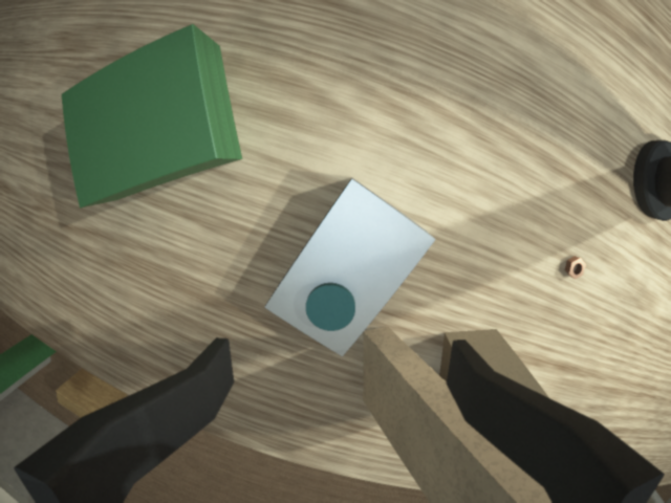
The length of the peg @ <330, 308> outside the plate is 0.007 m.
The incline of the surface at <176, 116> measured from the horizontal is 0°.
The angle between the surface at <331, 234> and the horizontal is 0°.
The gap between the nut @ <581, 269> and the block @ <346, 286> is 0.155 m.
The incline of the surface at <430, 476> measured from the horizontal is 70°.
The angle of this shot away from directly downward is 15°.
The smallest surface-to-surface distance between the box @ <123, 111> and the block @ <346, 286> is 0.088 m.
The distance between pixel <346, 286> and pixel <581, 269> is 0.239 m.
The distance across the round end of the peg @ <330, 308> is 0.040 m.
